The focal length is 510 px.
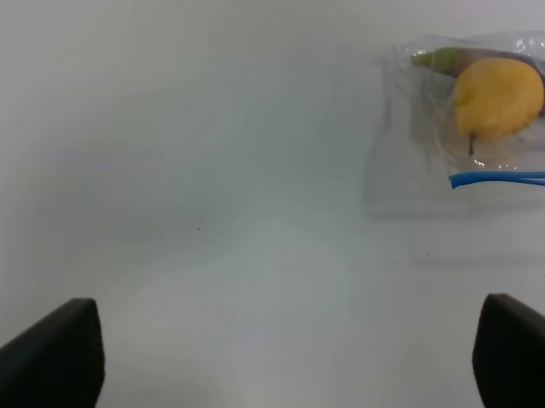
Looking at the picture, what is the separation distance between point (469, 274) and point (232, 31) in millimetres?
365

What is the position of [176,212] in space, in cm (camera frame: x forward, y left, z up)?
(43.6, 8.5, -0.4)

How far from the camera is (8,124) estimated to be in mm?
490

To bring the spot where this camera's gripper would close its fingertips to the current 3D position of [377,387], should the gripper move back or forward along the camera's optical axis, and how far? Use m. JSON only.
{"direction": "forward", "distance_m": 0.228}

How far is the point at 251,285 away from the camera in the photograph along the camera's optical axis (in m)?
0.396

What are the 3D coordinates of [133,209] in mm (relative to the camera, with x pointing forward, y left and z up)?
(435, 121, -2)

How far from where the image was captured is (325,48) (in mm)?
567

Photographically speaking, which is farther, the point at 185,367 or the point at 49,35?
the point at 49,35

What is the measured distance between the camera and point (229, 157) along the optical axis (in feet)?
1.557

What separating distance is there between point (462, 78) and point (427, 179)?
107 mm

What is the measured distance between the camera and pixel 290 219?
1.428 ft

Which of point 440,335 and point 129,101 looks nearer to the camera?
point 440,335

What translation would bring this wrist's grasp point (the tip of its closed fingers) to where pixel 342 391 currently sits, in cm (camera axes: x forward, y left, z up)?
(22.5, -4.1, -9.4)

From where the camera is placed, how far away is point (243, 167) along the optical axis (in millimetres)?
468

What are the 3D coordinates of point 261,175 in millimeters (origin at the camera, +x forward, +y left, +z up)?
(463, 15, 29)

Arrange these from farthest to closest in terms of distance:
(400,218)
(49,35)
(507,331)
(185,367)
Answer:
(49,35) → (400,218) → (185,367) → (507,331)

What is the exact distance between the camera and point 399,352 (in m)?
0.368

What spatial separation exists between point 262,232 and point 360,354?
0.411 feet

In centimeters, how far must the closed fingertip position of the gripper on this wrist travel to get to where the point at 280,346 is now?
25.3

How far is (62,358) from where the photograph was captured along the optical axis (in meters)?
0.103

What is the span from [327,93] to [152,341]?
30.1 centimetres

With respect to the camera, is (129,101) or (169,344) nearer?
(169,344)

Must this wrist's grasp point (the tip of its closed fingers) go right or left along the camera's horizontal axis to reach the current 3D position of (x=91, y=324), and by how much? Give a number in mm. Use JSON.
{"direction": "left", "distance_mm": 45}

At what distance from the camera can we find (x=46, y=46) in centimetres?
56.1

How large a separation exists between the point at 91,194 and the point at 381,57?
33.1 centimetres

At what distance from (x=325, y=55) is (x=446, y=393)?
1.193 feet

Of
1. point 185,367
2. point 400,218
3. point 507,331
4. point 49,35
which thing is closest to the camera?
point 507,331
